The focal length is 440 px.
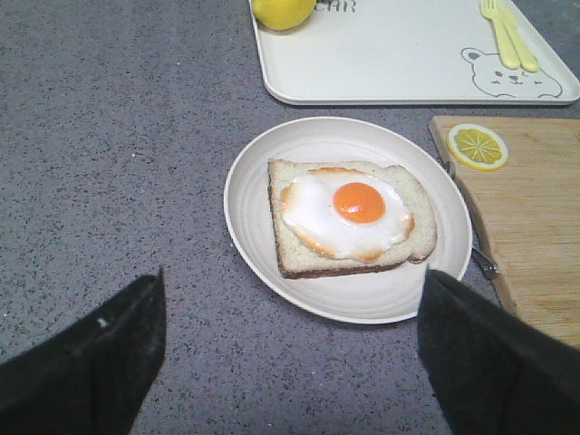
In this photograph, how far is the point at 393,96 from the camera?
1.573 feet

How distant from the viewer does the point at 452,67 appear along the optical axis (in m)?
0.53

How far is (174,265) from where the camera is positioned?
12.86 inches

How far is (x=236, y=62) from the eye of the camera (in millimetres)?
480

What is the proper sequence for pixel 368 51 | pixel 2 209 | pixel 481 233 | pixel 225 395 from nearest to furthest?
1. pixel 225 395
2. pixel 2 209
3. pixel 481 233
4. pixel 368 51

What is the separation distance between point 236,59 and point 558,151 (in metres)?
0.34

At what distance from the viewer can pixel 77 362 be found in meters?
0.07

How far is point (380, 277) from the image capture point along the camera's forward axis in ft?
1.12

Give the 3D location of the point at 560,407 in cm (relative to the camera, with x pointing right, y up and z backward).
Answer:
(3.9, -3.0, -6.5)

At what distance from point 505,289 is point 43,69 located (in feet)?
1.50

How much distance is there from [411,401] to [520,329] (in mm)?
244

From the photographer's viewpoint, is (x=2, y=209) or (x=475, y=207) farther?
(x=475, y=207)

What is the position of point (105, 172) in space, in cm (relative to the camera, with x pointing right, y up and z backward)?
(-15.2, 2.0, -36.7)

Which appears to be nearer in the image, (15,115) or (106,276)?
(106,276)

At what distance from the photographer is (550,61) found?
0.56 m

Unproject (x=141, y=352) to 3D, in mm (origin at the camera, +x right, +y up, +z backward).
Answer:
(-30, -31, -90)

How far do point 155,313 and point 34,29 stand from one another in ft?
1.59

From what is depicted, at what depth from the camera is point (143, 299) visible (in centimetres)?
9.0

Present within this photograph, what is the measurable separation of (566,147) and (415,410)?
1.040ft

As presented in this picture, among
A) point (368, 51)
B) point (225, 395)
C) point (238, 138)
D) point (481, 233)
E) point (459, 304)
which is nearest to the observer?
point (459, 304)

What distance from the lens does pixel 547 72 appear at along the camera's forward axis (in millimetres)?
550

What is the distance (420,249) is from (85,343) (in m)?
0.31

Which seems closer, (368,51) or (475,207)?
(475,207)
